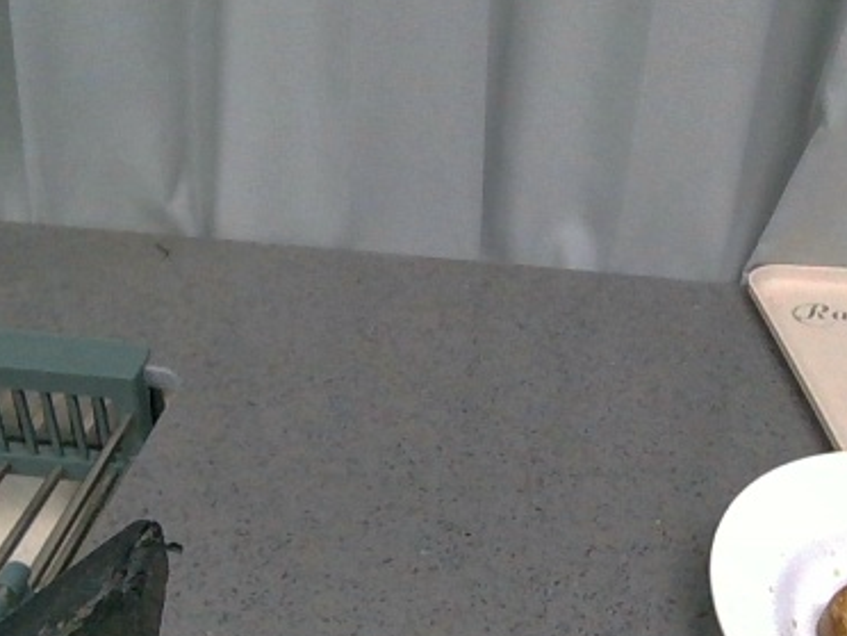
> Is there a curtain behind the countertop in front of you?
Yes, a pale grey curtain hangs behind the countertop.
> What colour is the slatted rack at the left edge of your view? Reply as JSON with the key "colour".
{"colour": "green"}
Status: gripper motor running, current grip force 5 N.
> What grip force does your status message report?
5 N
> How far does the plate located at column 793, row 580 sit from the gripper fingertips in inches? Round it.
around 14 inches
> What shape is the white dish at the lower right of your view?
Round
